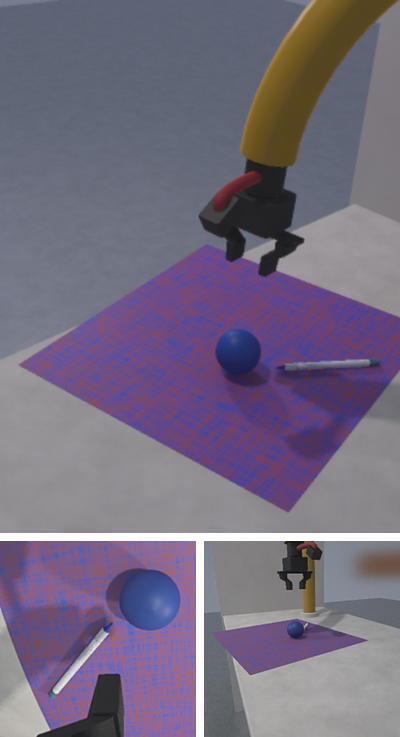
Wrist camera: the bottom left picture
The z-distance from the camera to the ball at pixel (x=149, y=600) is 0.194 meters.
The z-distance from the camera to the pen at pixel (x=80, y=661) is 0.285 meters.
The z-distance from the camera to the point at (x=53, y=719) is 0.352 meters.
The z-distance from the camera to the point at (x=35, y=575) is 0.250 meters.
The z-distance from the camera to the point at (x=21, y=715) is 0.357 meters.
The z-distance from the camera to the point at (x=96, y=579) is 0.247 meters.
